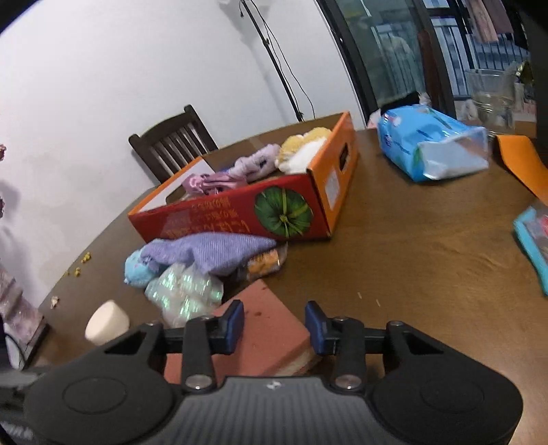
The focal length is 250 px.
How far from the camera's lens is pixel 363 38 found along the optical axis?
1.256 metres

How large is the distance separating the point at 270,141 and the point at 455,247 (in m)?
0.354

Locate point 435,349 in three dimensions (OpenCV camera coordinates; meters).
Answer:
(0.051, 0.033, 0.065)

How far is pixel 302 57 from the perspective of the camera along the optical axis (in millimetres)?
1343

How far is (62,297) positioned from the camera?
1.590ft

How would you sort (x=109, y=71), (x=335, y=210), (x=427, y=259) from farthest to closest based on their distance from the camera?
1. (x=109, y=71)
2. (x=335, y=210)
3. (x=427, y=259)

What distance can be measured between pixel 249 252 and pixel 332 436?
200 millimetres

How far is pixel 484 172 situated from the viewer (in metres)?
0.209

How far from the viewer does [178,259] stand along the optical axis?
0.212 m

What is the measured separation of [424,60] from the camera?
3.028 feet

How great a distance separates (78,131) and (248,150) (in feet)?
2.491

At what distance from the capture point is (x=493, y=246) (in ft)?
0.480

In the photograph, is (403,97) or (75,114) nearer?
(75,114)

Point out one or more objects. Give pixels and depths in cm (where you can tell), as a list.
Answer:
- glass [490, 99]
- sponge [264, 318]: 13.9 cm
- tissue pack [435, 147]: 21.4 cm

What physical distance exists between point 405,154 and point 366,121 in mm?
1611

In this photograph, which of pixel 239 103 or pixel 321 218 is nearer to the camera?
pixel 321 218

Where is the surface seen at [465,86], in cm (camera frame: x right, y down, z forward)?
(236.4, -198.7, 199.0)

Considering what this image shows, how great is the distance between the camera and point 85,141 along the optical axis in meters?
0.698
